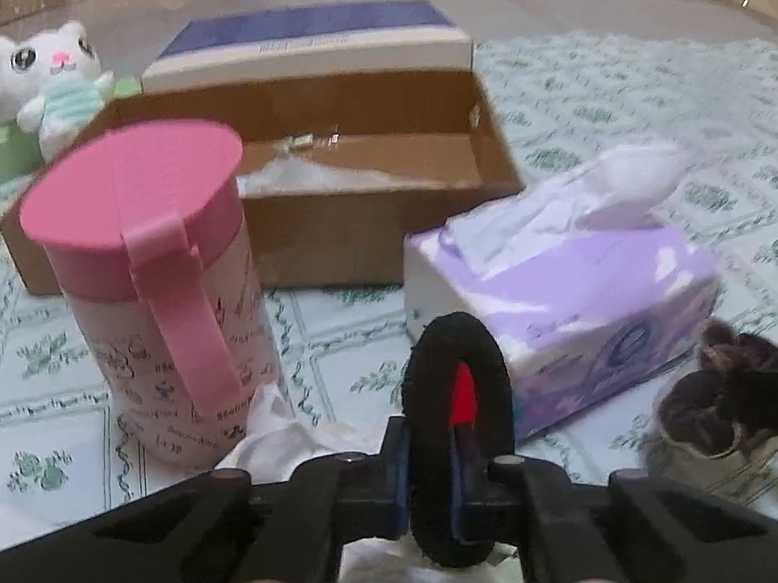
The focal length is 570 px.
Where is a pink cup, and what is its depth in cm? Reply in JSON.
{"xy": [136, 220], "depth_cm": 16.6}
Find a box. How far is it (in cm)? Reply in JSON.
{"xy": [583, 319], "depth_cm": 23.0}
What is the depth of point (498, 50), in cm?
71.7
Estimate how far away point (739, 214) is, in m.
0.415
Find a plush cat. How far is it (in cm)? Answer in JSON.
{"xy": [52, 76], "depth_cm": 42.8}
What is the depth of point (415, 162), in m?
0.459
